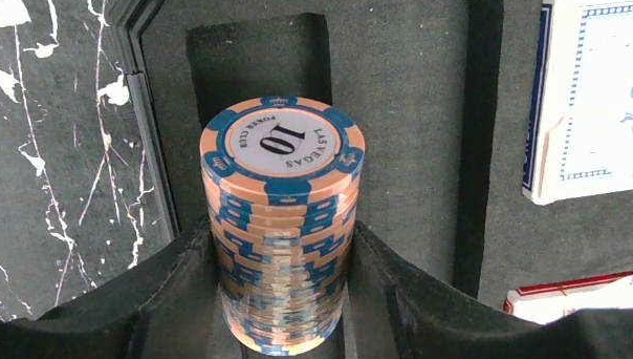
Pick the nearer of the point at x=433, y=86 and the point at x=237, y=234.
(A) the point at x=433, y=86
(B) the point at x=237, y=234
B
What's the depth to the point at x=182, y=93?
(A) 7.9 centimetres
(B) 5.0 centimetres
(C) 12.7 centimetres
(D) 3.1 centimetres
C
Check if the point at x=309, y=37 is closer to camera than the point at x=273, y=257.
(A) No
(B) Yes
A
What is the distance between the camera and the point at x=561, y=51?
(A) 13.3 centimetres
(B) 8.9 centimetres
A
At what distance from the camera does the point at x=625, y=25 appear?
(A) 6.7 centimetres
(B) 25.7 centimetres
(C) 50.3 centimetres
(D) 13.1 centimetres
D
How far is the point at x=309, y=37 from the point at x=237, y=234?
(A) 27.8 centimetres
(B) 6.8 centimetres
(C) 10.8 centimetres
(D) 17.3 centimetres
B
